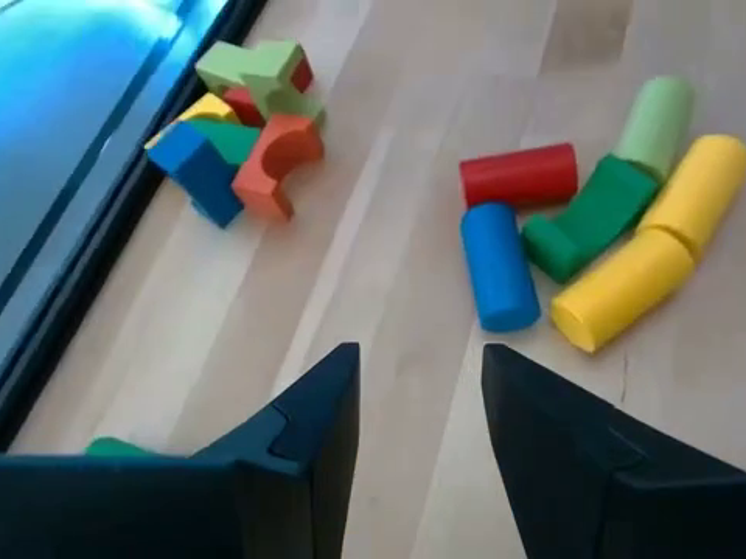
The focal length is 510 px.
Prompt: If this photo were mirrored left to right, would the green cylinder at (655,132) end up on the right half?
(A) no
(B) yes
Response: A

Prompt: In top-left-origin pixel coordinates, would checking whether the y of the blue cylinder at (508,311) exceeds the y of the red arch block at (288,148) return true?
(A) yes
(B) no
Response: A

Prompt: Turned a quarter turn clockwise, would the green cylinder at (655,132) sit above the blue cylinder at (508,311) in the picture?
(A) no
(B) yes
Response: A

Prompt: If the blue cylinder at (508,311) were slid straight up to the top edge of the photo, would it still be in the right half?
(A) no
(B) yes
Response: B

